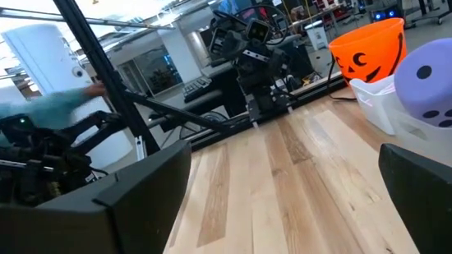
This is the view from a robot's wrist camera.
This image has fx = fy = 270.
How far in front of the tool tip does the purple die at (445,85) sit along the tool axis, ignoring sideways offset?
Roughly 186 mm.

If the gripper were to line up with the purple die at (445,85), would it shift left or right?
I'm going with right.

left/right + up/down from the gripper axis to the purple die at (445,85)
Move 191 mm right and 24 mm down.

